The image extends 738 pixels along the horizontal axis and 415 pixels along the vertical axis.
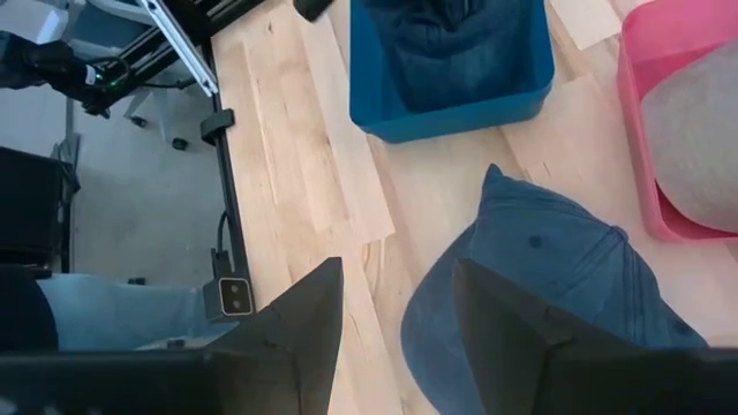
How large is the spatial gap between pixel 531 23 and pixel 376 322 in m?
0.328

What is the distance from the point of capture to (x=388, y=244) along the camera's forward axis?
402 mm

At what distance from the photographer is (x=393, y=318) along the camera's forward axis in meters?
0.383

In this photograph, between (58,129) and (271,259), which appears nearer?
(271,259)

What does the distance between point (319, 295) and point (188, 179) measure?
6.155ft

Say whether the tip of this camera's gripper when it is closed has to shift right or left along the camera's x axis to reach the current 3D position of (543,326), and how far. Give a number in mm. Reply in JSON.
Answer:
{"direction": "right", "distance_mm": 21}

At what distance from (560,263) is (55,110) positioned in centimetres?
313.9

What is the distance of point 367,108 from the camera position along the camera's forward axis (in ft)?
1.261

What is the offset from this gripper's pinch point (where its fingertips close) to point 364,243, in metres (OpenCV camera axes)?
(-0.012, 0.018, 0.304)

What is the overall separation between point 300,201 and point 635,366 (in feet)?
1.416

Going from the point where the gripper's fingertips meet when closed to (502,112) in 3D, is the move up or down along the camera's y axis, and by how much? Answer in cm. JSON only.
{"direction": "up", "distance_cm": 10.9}

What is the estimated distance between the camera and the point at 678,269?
298 millimetres

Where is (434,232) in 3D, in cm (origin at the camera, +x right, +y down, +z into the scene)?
(7.0, 2.2, 38.5)

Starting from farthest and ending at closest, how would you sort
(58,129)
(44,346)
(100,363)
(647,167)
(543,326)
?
1. (58,129)
2. (44,346)
3. (647,167)
4. (543,326)
5. (100,363)

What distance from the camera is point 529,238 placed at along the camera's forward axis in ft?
0.924

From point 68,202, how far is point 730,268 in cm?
268.8

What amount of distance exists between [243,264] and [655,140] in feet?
1.431

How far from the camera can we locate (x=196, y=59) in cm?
55.0

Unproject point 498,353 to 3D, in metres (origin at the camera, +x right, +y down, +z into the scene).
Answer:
(0.028, 0.030, 0.078)

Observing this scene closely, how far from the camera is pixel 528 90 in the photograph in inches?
14.39

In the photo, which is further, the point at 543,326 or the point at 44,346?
the point at 44,346

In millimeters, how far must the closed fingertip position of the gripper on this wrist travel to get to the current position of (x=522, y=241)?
205

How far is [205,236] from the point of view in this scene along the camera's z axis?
1633 millimetres

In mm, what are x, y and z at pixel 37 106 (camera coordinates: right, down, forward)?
(-2241, -710, 2531)

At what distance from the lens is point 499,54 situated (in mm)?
349

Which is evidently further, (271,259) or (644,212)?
(271,259)

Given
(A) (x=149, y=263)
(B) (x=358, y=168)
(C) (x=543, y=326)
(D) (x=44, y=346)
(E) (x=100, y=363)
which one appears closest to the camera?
(E) (x=100, y=363)
